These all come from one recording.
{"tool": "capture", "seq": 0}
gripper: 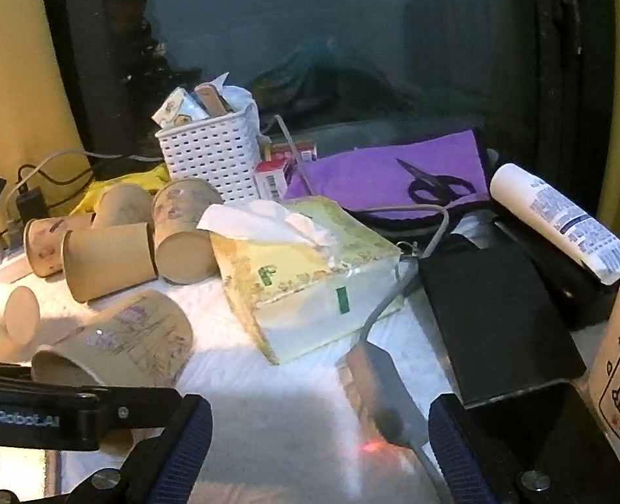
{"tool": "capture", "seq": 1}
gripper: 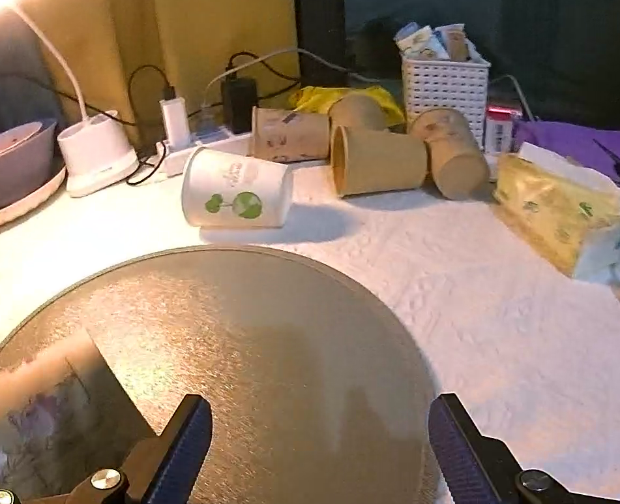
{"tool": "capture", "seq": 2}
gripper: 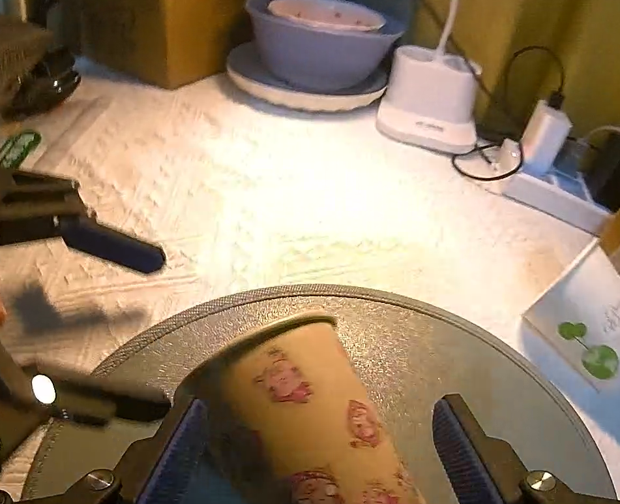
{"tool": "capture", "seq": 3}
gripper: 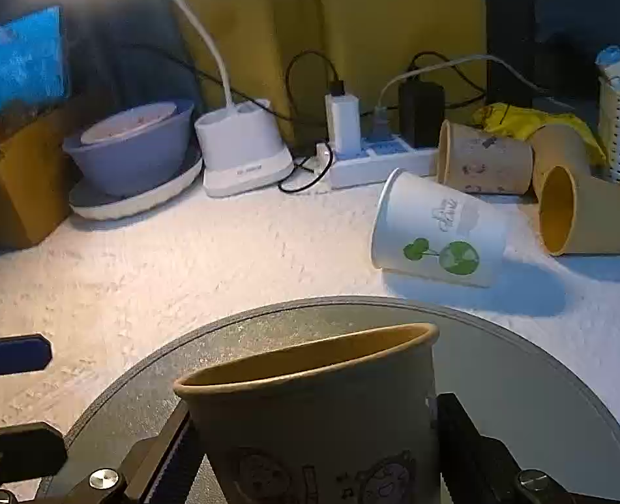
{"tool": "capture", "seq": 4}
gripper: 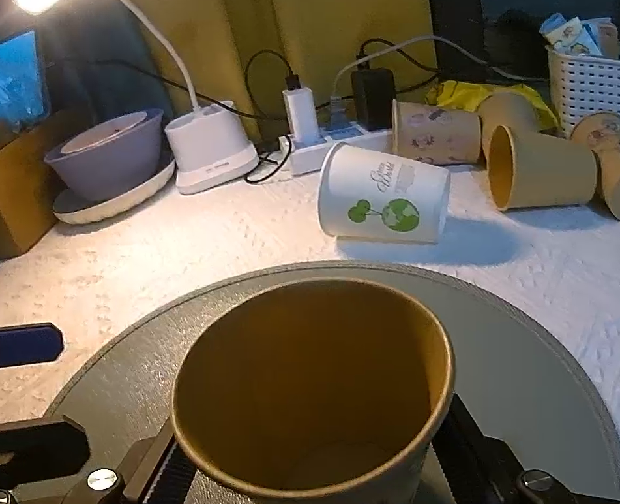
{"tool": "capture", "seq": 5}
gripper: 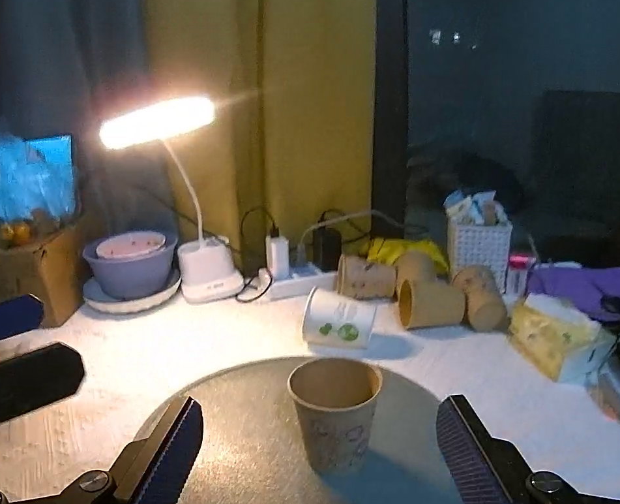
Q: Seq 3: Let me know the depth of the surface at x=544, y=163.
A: 310 mm
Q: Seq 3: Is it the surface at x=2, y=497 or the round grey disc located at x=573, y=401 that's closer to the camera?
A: The surface at x=2, y=497
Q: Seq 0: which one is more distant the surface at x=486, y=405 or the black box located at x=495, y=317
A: The black box located at x=495, y=317
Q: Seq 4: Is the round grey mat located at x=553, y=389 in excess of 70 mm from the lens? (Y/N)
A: Y
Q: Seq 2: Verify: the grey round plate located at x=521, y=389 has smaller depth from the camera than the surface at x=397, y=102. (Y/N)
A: Y
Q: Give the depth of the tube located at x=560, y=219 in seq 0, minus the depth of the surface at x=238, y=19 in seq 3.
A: -156 mm
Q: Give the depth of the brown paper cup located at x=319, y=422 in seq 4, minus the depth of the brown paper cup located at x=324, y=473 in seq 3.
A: 79 mm
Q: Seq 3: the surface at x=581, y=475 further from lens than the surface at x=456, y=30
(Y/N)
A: N
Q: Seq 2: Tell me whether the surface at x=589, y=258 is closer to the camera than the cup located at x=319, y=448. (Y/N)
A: N
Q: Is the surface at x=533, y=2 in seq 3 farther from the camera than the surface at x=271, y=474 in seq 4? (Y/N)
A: Y
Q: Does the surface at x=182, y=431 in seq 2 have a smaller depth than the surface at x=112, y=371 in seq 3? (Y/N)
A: Y
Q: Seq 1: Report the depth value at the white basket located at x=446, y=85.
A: 426 mm
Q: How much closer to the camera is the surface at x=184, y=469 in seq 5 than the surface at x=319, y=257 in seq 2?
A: 165 mm
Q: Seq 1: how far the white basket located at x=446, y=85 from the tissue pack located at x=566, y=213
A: 238 mm
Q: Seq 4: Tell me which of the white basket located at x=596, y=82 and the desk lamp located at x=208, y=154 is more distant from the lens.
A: The desk lamp
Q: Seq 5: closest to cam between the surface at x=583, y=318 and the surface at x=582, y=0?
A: The surface at x=583, y=318
